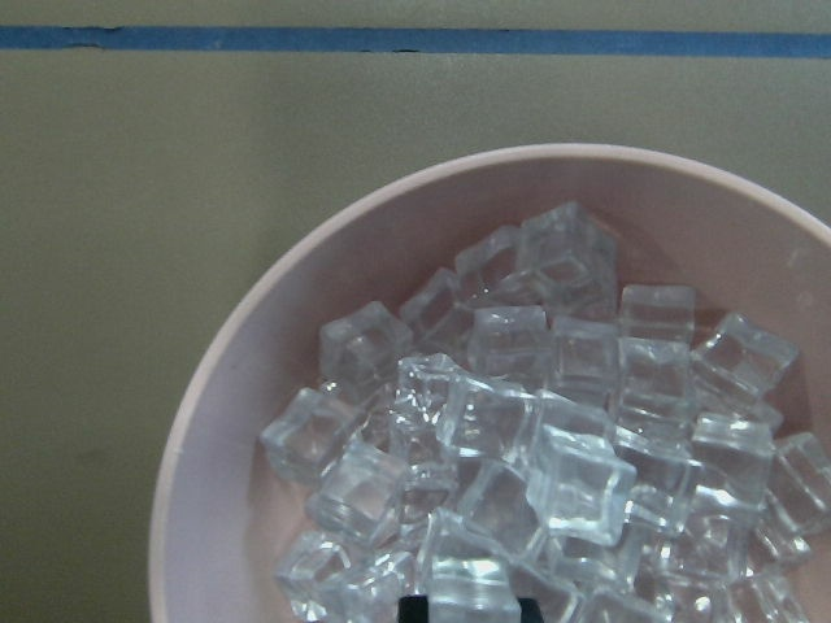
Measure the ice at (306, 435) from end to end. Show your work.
Physical span ≈ 2.9 cm
Endpoints: (278, 472), (335, 398)
Span in the image = √((335 - 278)² + (472 - 398)²) = 93 px
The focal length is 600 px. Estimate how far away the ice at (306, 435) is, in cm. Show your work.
Distance from the camera = focal length × physical span / span in the image = 600 × 2.9 / 93 = 18.7 cm
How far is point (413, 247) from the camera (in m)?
0.18
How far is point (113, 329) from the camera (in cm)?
24.5
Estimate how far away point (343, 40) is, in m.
0.25
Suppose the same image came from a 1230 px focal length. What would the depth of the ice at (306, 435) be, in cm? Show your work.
Distance from the camera = focal length × physical span / span in the image = 1230 × 2.9 / 93 = 38.4 cm
